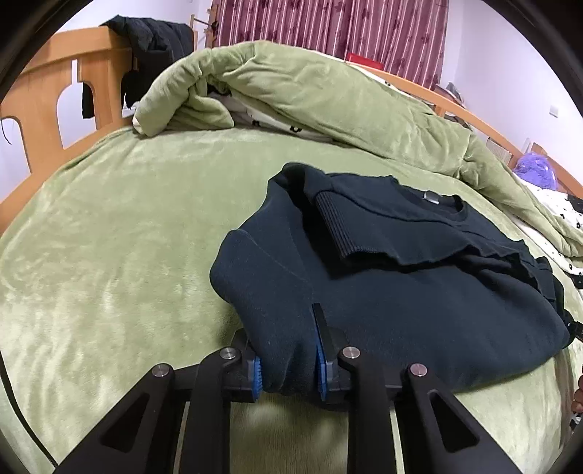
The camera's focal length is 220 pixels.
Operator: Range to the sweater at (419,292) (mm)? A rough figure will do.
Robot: Its depth is about 149 mm.
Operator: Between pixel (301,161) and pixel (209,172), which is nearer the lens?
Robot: I'd say pixel (209,172).
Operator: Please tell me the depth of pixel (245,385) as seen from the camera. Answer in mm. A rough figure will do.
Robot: Its depth is about 65 mm.
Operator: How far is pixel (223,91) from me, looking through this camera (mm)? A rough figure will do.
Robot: Roughly 457 mm.
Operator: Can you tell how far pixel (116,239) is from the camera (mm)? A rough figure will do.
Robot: Approximately 190 mm.
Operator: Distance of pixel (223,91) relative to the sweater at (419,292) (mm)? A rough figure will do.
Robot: Looks like 611 mm.
